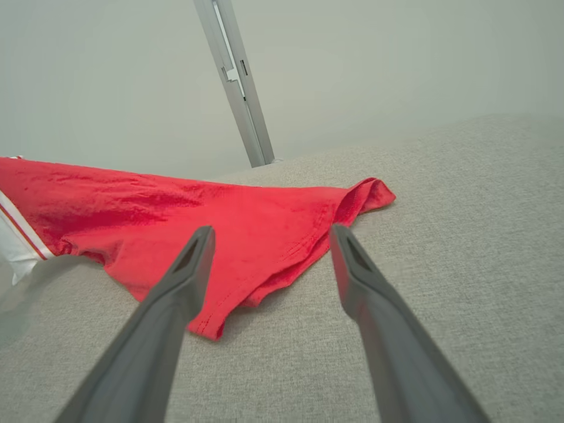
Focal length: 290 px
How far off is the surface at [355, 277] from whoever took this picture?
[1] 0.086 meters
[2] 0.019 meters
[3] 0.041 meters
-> [1] 0.086 meters
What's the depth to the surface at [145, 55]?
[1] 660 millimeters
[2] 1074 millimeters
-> [1] 660 millimeters
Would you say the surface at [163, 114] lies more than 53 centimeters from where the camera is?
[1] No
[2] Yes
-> [2] Yes
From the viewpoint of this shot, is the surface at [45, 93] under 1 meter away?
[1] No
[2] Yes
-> [2] Yes
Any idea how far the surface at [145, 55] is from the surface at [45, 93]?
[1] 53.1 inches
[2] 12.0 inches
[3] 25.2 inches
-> [2] 12.0 inches
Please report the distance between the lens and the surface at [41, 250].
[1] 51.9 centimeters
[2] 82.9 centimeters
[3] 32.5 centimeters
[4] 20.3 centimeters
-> [3] 32.5 centimeters
